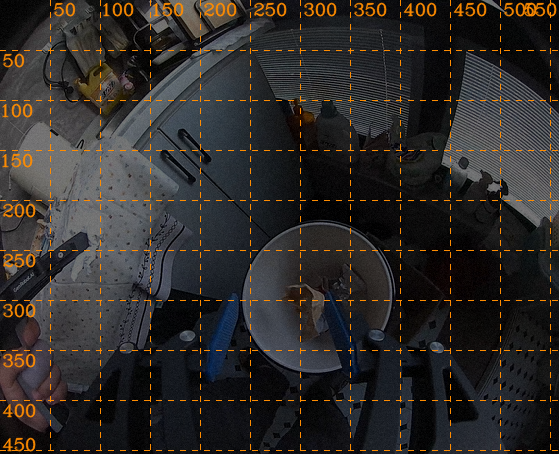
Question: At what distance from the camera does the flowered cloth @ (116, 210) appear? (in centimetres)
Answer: 33.0 cm

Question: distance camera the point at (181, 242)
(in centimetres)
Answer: 52.4 cm

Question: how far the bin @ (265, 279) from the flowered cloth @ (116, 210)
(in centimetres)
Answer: 33.1 cm

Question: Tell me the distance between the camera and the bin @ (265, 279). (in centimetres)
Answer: 39.2 cm

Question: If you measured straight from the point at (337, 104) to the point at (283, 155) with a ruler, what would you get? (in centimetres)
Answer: 27.5 cm

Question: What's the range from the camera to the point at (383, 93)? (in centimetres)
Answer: 47.1 cm

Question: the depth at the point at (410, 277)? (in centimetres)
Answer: 52.1 cm

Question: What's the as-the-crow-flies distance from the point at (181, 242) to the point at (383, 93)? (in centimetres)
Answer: 71.9 cm

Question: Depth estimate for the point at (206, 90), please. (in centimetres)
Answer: 38.7 cm

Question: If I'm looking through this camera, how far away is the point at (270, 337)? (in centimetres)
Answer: 34.6 cm

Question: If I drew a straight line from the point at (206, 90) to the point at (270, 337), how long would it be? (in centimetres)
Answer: 53.8 cm

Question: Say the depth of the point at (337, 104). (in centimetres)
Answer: 61.3 cm

